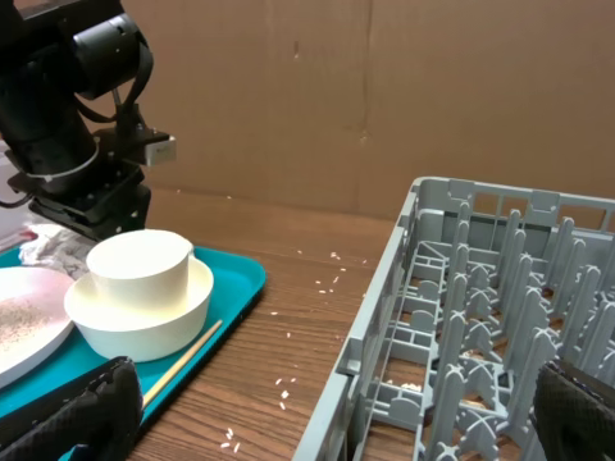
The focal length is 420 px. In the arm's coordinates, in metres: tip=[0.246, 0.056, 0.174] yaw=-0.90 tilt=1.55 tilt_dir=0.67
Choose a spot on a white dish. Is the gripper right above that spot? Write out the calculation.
White dish: at (141, 333)
Where the gripper would land: below the image
Offset right in the image ~ -0.145 m
Offset up in the image ~ 0.180 m
Image right, in the arm's axes = (cos(yaw), sin(yaw)) = (cos(-0.90), sin(-0.90)) = (0.622, -0.783)
Image up, in the arm's axes = (-sin(yaw), cos(yaw)) = (0.783, 0.622)
Move = offset right * image right + offset up * image up = -0.145 * (0.622, -0.783) + 0.180 * (0.783, 0.622) = (0.051, 0.225) m
Target = tip + move = (0.246, 0.056) + (0.051, 0.225) = (0.297, 0.281) m
Distance to move = sqrt(0.051**2 + 0.225**2) = 0.231 m
Lined up (within 0.02 m)? 0.231 >= 0.02, so no
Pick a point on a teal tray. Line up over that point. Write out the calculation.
Teal tray: at (238, 270)
Where the gripper would land: below the image
Offset right in the image ~ -0.106 m
Offset up in the image ~ 0.337 m
Image right, in the arm's axes = (cos(yaw), sin(yaw)) = (cos(-0.90), sin(-0.90)) = (0.622, -0.783)
Image up, in the arm's axes = (-sin(yaw), cos(yaw)) = (0.783, 0.622)
Move = offset right * image right + offset up * image up = -0.106 * (0.622, -0.783) + 0.337 * (0.783, 0.622) = (0.198, 0.293) m
Target = tip + move = (0.246, 0.056) + (0.198, 0.293) = (0.444, 0.349) m
Distance to move = sqrt(0.198**2 + 0.293**2) = 0.354 m
Lined up before moving (within 0.02 m)? 0.354 >= 0.02, so no
